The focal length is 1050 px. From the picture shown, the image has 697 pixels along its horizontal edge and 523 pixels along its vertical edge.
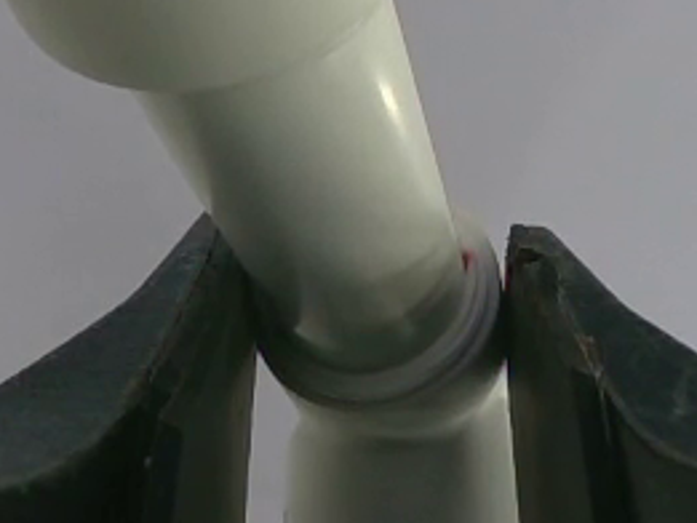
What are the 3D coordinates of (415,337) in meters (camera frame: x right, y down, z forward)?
(0.008, 0.009, 0.132)

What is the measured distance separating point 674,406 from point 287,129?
4.3 centimetres

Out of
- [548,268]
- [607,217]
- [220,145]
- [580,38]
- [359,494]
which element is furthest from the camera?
[607,217]

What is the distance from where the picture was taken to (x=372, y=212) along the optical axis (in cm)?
11.4

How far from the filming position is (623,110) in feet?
2.25

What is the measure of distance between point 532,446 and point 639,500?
45mm

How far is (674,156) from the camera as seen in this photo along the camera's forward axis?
27.89 inches

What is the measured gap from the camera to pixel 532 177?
2.354ft

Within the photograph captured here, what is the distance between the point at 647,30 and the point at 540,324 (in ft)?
1.94

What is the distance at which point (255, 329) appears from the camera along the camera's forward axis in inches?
5.37

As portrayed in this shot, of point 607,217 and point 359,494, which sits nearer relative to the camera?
point 359,494

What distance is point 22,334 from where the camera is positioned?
794 mm

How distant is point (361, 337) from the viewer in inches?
5.13

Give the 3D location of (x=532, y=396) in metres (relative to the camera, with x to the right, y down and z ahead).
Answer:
(0.020, 0.014, 0.113)

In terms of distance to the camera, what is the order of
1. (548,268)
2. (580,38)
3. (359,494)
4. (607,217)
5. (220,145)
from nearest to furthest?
1. (220,145)
2. (548,268)
3. (359,494)
4. (580,38)
5. (607,217)

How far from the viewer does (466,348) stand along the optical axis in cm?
13.4

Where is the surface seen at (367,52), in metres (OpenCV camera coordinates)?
(0.002, -0.020, 0.099)

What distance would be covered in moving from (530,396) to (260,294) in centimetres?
3.6

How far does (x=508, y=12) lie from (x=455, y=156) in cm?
10.9

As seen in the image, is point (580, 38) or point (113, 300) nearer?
point (580, 38)

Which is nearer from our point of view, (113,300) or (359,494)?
(359,494)

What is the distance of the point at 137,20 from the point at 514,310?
0.213 feet

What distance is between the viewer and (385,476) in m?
0.14
